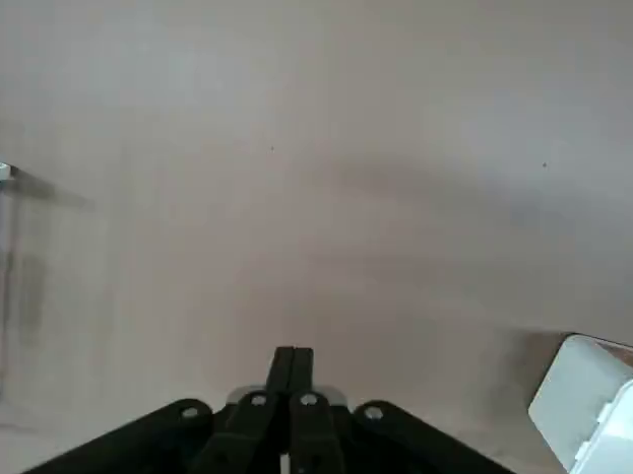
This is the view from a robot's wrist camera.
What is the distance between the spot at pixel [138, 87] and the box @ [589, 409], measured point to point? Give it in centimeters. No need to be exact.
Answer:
Estimated: 59cm.
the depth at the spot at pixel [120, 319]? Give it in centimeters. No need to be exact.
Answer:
47cm, roughly.
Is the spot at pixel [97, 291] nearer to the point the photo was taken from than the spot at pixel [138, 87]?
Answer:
nope
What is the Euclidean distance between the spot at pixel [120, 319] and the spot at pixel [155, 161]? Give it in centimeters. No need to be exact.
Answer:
About 20cm apart.
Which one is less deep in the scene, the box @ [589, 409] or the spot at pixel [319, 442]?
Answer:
It's the spot at pixel [319, 442].
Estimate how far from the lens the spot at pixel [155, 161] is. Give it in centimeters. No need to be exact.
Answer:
Close to 42cm.
